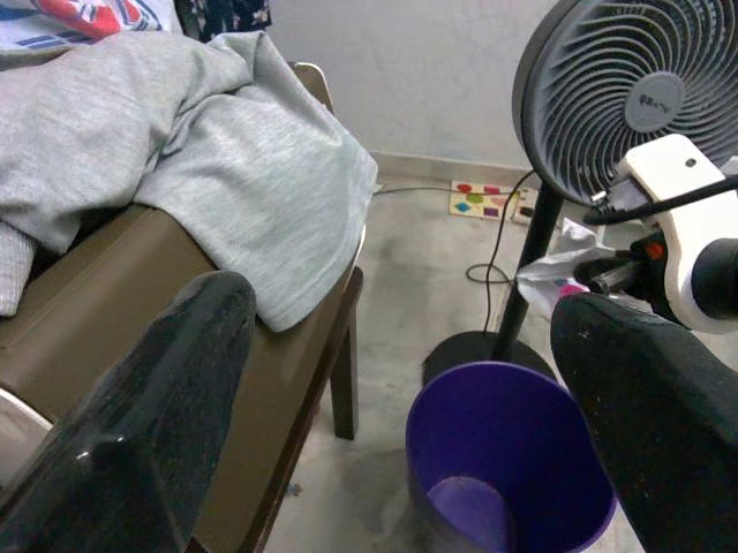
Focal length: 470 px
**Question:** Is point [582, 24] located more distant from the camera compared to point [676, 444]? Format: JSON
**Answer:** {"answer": true}

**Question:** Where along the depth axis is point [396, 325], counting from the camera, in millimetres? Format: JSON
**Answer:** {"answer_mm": 1129}

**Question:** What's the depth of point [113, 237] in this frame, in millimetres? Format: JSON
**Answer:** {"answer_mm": 236}

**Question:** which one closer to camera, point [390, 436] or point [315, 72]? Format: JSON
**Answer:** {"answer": "point [315, 72]"}

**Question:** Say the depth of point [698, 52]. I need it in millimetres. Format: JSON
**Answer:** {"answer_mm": 476}

